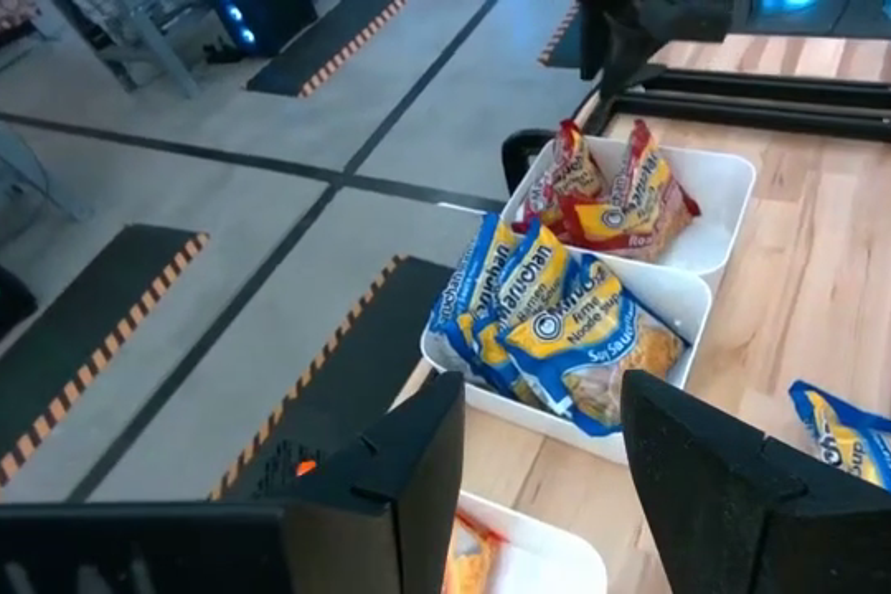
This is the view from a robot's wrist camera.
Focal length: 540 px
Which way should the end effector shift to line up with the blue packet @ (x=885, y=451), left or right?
Right

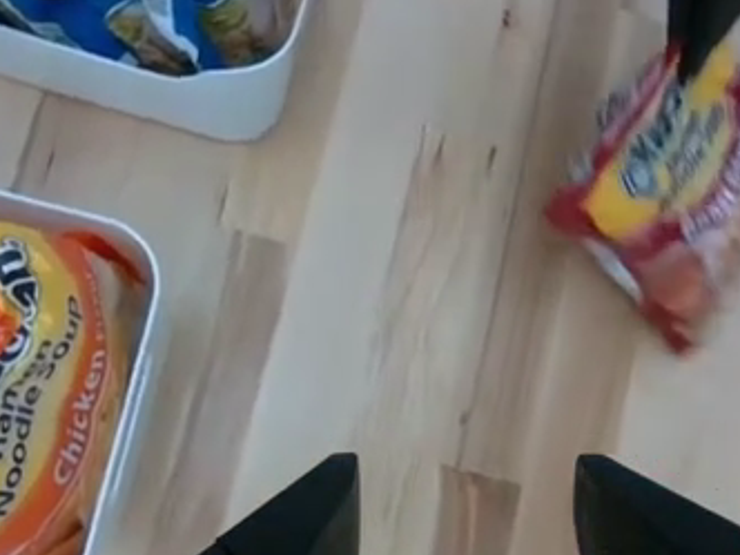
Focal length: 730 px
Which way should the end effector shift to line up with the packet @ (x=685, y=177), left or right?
Right

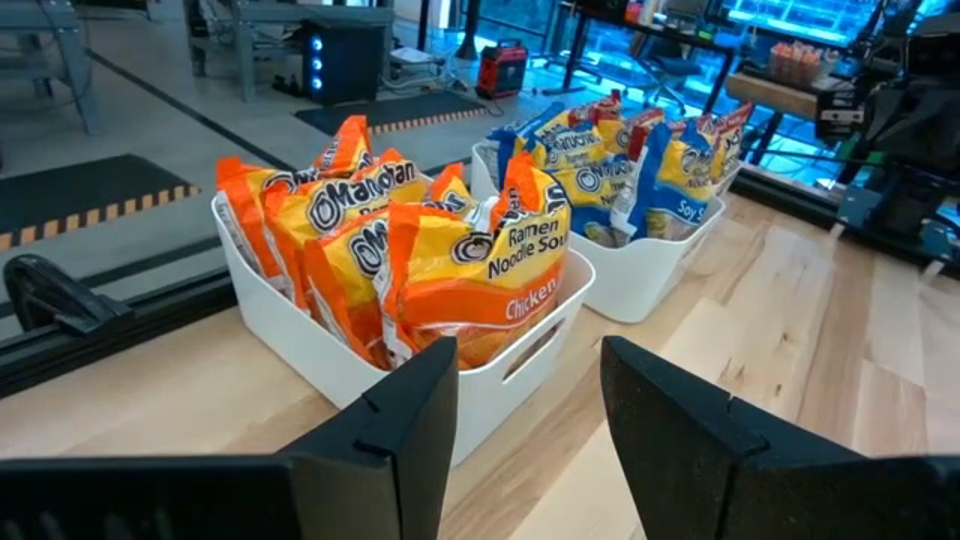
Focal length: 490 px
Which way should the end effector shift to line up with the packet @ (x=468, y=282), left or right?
Left

